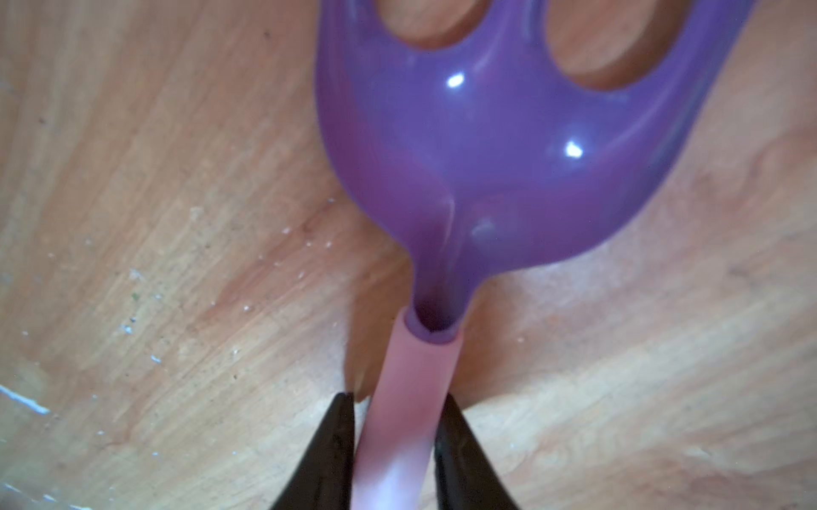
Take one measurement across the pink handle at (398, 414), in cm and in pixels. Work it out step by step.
Real size ≈ 1.9 cm
Endpoints: (369, 406), (437, 425)
Apparent size = √((437 − 369)² + (425 − 406)²) = 71 px
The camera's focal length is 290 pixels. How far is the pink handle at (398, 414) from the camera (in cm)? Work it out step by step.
Distance = focal length × real size ÷ apparent size = 290 × 1.9 ÷ 71 = 7.8 cm
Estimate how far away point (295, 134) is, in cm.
7.0
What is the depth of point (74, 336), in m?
0.112
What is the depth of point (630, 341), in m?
0.077
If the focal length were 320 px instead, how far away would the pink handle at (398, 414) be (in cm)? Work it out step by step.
Distance = focal length × real size ÷ apparent size = 320 × 1.9 ÷ 71 = 8.6 cm
